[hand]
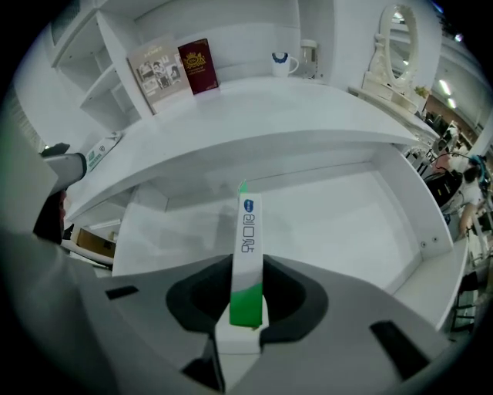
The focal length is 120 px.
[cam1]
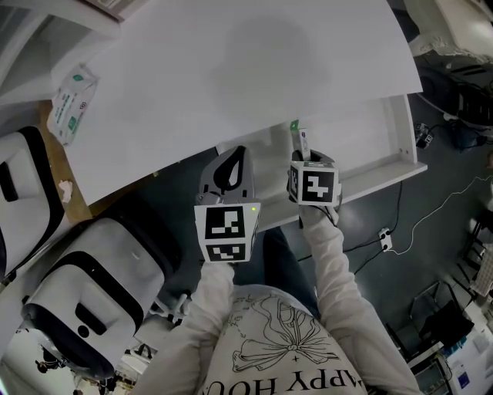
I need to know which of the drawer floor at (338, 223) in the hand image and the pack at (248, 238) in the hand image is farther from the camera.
drawer floor
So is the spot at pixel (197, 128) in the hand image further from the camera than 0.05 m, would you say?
Yes
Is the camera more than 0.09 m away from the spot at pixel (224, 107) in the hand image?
Yes
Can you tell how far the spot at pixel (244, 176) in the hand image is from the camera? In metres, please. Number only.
0.213
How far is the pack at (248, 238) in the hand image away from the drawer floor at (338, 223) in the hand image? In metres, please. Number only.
0.168
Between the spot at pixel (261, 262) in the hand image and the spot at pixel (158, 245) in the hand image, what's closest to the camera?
spot at pixel (261, 262) in the hand image
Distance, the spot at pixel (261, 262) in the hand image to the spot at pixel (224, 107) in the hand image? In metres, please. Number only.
0.222
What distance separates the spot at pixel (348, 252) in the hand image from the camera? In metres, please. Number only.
0.140
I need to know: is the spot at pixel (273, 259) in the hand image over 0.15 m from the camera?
No
